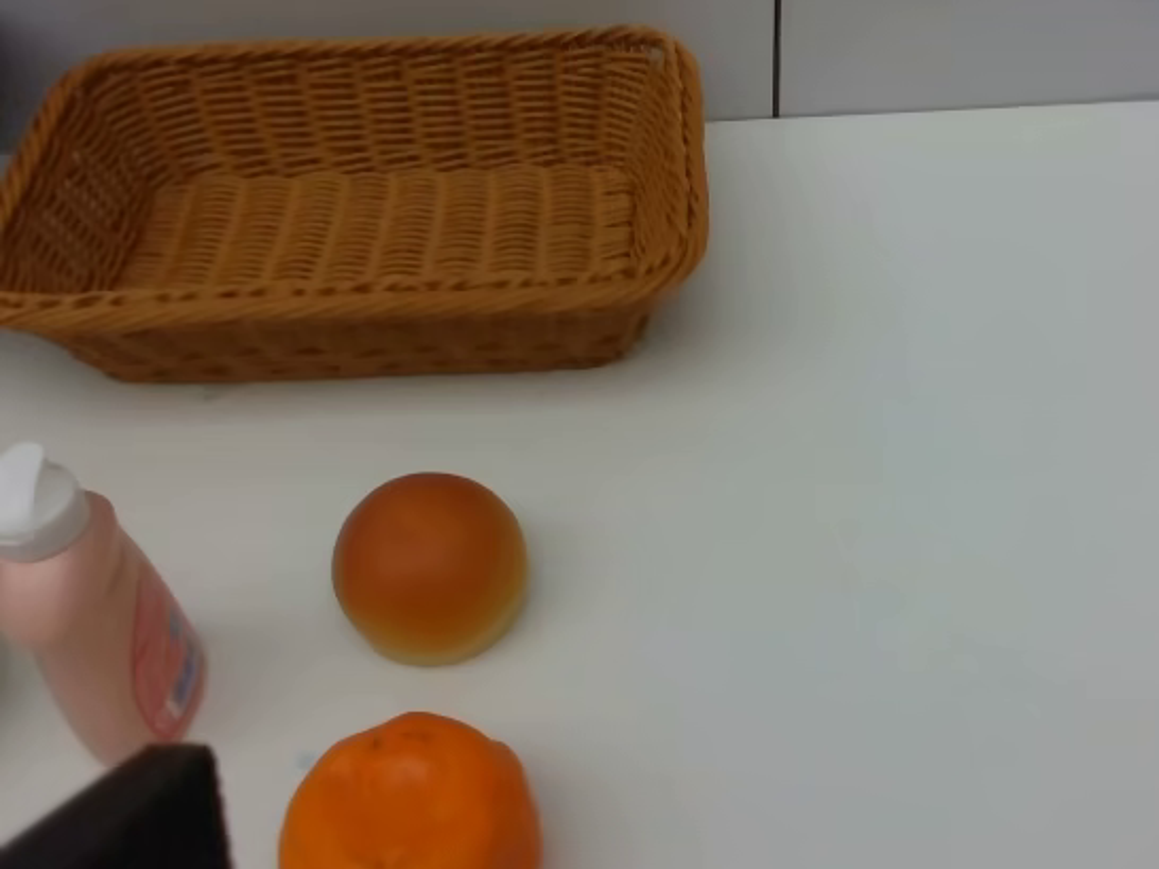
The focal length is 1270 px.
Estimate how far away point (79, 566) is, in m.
0.37
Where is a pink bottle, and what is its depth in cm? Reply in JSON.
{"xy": [94, 619], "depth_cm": 37.8}
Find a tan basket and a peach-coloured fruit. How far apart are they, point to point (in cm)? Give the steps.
Tan basket: at (364, 332), depth ≈ 50.7 cm
Peach-coloured fruit: at (429, 566), depth ≈ 41.9 cm
Difference in the image plane ≈ 9.6 cm
Depth difference = 50.7 - 41.9 = 8.8 cm
Total distance = √(difference in the image plane² + depth difference²) = √(9.6² + 8.8²) = 13.0 cm
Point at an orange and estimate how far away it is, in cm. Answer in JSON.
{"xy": [408, 840], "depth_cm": 34.4}
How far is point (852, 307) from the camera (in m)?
0.57
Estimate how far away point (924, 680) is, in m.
0.43
